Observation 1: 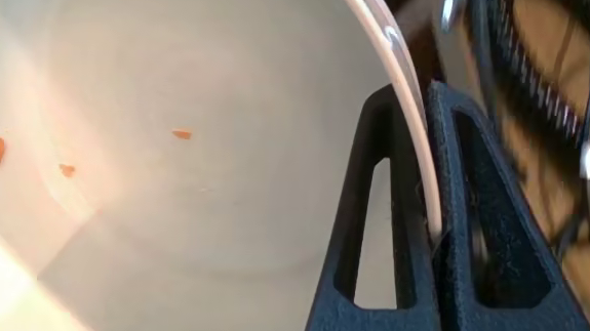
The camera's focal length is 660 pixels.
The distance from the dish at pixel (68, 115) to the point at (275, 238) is 6 cm.
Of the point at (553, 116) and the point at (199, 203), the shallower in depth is the point at (199, 203).
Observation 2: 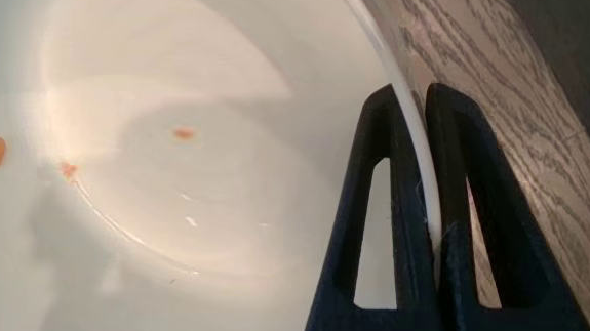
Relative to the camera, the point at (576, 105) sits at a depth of 65 cm.
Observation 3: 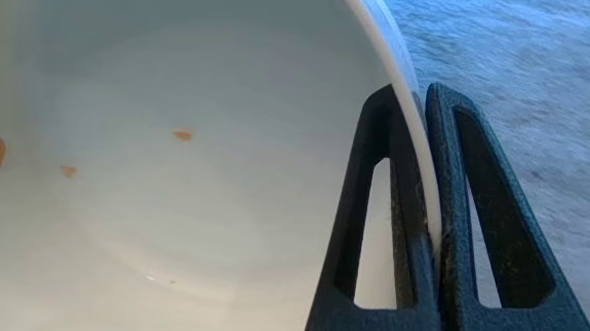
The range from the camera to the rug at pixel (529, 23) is 121 cm.
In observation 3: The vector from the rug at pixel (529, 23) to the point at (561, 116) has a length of 24 cm.
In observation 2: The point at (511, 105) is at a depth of 66 cm.
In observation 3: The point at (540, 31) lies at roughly 120 cm from the camera.
